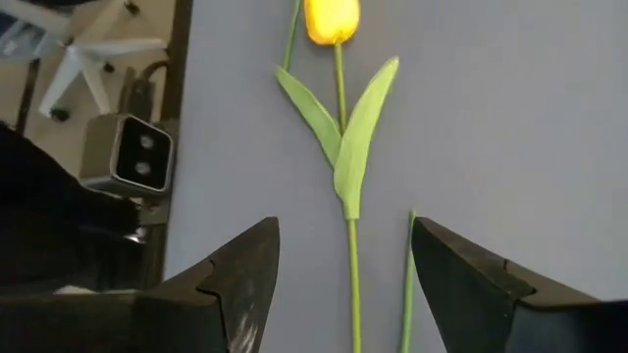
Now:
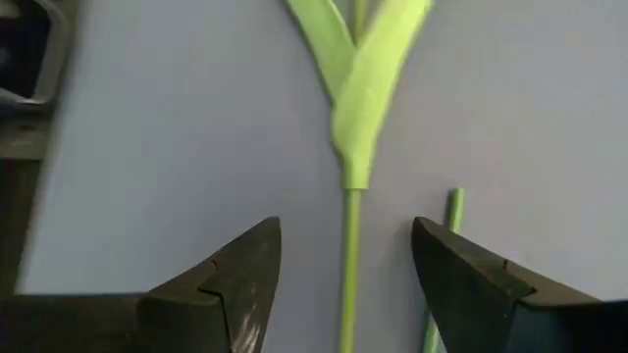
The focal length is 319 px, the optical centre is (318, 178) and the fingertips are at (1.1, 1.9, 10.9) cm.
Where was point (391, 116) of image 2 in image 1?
[369, 170]
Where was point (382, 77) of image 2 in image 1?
[360, 150]
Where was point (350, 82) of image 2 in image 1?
[341, 157]
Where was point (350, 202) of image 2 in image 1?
[349, 228]
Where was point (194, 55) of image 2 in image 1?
[247, 148]
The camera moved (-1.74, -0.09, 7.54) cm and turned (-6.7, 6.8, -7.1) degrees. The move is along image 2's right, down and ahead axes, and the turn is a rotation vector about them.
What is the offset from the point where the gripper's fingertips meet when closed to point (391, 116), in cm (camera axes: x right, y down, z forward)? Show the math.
Match in image 1: (369, 170)
Lens distortion: small
Without the rotation = (369, 170) rotated by (6.7, -6.8, 7.1) degrees = (334, 137)
Shift in x = 334 - 391 = -57 px
Pixels from centre = 334 - 318 = 16 px
Depth = (focal length · move right - pixels from centre · move ahead) / shift = (319 · (-1.74) - 16 · 7.54) / (-57) = (-555.06 - 120.64) / (-57) = -675.7 / (-57) = 11.9 cm
Right of the camera = (x - centre x) · depth / focal length = (391 - 318) · 11.9 / 319 = 2.7 cm
Down from the camera = (y - centre y) · depth / focal length = (116 - 178) · 11.9 / 319 = -2.3 cm
From the fingertips = (right, down, depth) - fingertips = (2.7, -2.3, 11.9) - (1.1, 1.9, 10.9) = (1.6, -4.2, 1.0) cm
Would closing now pinch that exact spot? no
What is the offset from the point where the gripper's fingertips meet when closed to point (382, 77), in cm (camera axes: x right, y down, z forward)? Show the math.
Match in image 1: (360, 150)
Lens distortion: small
Without the rotation = (360, 150) rotated by (6.7, -6.8, 7.1) degrees = (328, 115)
Shift in x = 328 - 382 = -54 px
Pixels from centre = 328 - 318 = 10 px
Depth = (focal length · move right - pixels from centre · move ahead) / shift = (319 · (-1.74) - 10 · 7.54) / (-54) = (-555.06 - 75.4) / (-54) = -630.46 / (-54) = 11.7 cm
Right of the camera = (x - centre x) · depth / focal length = (382 - 318) · 11.7 / 319 = 2.3 cm
Down from the camera = (y - centre y) · depth / focal length = (77 - 178) · 11.7 / 319 = -3.7 cm
From the fingertips = (right, down, depth) - fingertips = (2.3, -3.7, 11.7) - (1.1, 1.9, 10.9) = (1.2, -5.6, 0.8) cm
Would closing now pinch that exact spot? no
